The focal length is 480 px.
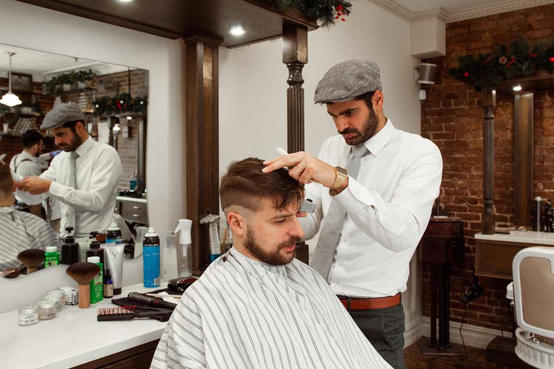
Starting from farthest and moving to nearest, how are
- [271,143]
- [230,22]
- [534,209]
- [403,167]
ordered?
1. [534,209]
2. [271,143]
3. [230,22]
4. [403,167]

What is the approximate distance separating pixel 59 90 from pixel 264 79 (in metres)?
1.27

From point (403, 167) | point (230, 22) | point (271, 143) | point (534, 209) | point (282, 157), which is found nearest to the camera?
point (282, 157)

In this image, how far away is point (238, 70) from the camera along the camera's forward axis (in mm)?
2695

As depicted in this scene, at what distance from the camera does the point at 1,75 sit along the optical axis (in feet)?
5.79

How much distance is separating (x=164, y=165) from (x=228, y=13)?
2.59ft

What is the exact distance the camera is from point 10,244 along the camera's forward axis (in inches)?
71.7

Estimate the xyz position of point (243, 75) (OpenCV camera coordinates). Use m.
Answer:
(-0.19, -0.62, 2.73)

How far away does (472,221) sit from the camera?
14.8 feet

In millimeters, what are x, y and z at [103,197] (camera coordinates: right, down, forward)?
(-777, 59, 2145)

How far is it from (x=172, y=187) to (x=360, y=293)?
3.61ft

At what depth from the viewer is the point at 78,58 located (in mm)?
2000

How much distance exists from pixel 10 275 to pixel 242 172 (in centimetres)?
106

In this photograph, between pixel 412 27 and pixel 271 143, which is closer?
pixel 271 143

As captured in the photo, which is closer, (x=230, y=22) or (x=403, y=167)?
(x=403, y=167)

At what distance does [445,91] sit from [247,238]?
3778 mm

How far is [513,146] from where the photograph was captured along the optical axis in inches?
170

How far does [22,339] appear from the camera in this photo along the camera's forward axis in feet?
5.00

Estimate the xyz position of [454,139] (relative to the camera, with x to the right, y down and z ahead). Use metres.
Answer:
(1.72, -0.44, 4.62)

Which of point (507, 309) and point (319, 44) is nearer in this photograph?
point (319, 44)

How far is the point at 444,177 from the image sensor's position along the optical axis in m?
4.68

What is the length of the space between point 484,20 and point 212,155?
330 centimetres

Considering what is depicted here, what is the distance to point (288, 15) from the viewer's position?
213 centimetres
